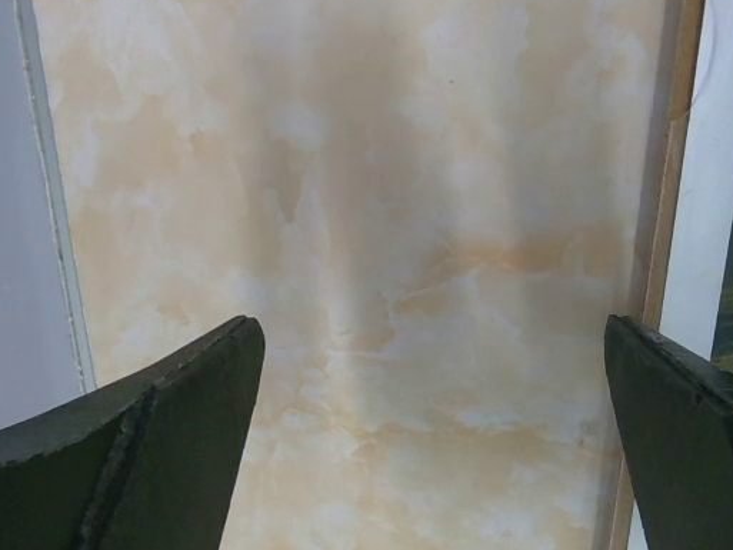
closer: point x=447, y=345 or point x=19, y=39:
point x=447, y=345
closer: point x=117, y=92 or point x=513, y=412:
point x=513, y=412
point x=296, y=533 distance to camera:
7.8 inches
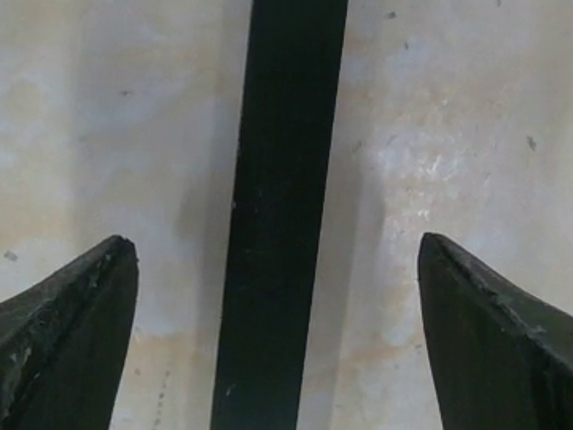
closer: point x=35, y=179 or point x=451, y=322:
point x=451, y=322
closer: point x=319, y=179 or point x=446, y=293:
point x=446, y=293
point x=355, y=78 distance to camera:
6.5 inches
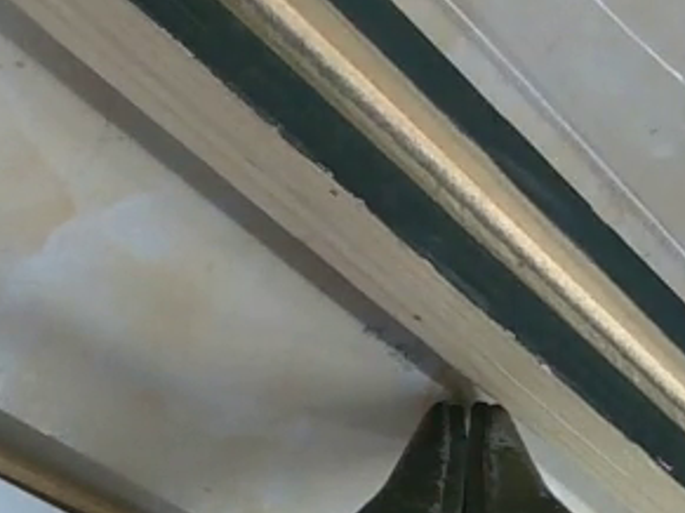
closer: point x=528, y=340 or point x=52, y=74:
point x=52, y=74
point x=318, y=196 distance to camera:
5.3 inches
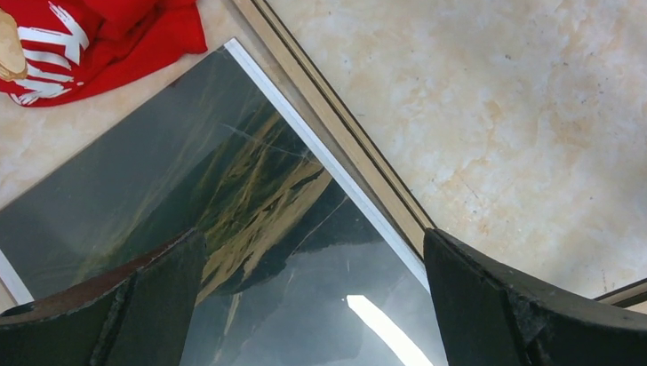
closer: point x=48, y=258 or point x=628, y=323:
point x=628, y=323
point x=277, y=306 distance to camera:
13.1 inches
